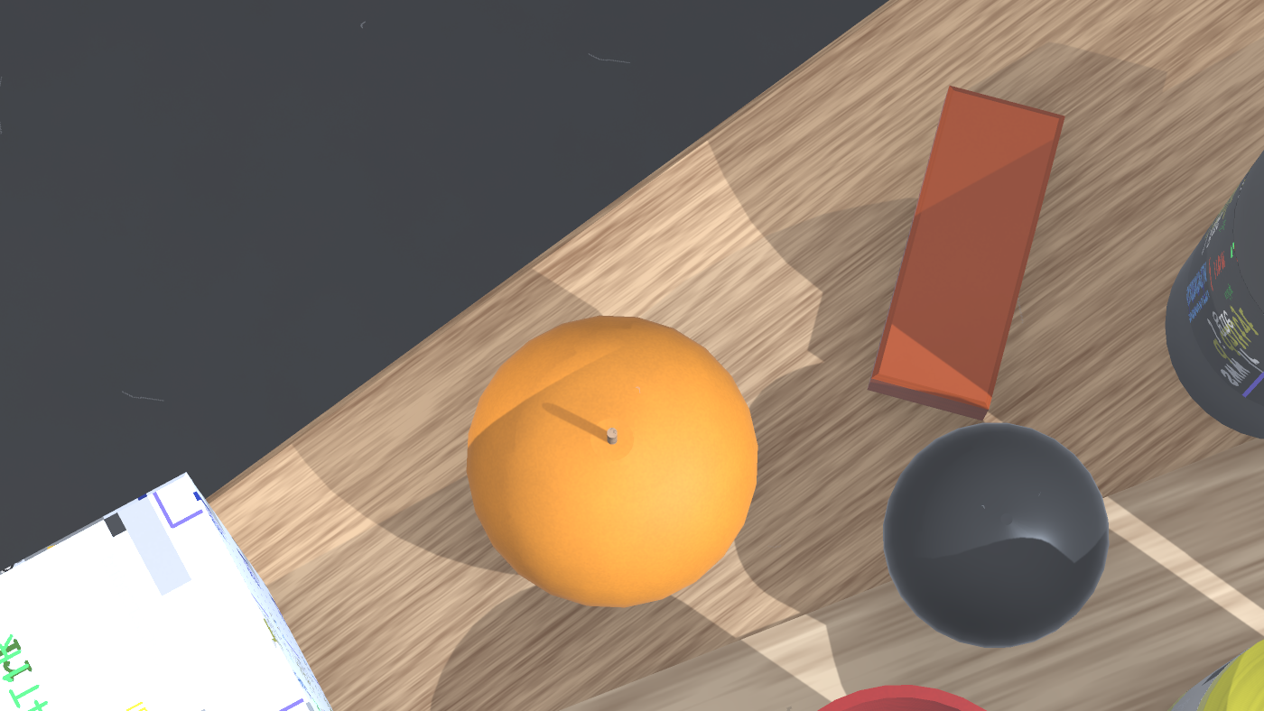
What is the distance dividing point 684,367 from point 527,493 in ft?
0.164

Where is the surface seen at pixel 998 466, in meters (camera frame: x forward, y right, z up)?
(0.963, 0.090, -0.027)

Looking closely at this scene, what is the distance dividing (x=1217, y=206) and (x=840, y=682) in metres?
0.162

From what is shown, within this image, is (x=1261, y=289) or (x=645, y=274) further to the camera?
(x=645, y=274)

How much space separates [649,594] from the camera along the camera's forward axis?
971 millimetres

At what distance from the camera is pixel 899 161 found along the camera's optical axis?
1.034 meters

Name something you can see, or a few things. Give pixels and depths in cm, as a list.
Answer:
- ball [995,535]: 95.7 cm

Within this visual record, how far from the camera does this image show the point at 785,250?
1029 millimetres

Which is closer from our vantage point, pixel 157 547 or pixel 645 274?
pixel 157 547

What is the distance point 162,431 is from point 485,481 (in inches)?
33.56

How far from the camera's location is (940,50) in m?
1.039

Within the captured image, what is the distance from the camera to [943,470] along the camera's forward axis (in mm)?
967

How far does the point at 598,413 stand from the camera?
0.953 meters

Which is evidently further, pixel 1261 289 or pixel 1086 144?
pixel 1086 144

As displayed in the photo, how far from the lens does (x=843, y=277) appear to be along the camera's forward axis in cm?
102.8

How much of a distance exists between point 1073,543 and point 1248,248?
4.07 inches

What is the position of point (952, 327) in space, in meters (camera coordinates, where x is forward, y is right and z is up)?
(1.005, 0.083, 0.007)

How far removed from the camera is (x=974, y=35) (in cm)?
104.0
